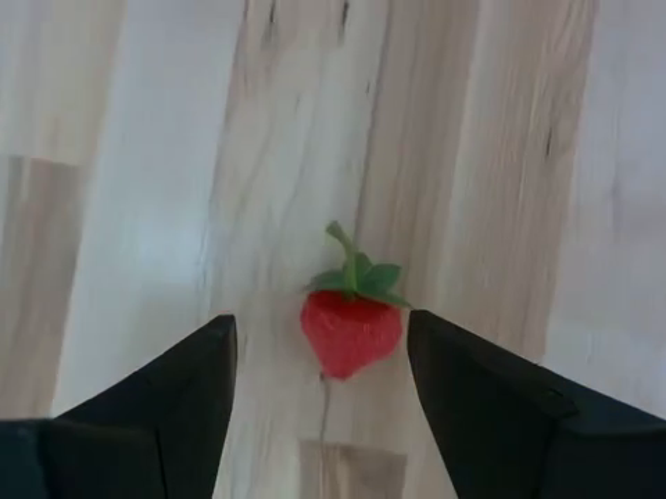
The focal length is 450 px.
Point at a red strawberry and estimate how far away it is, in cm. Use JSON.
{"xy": [350, 318], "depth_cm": 13.9}
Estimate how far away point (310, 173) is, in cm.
16.5
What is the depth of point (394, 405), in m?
0.163
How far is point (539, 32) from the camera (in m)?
0.167
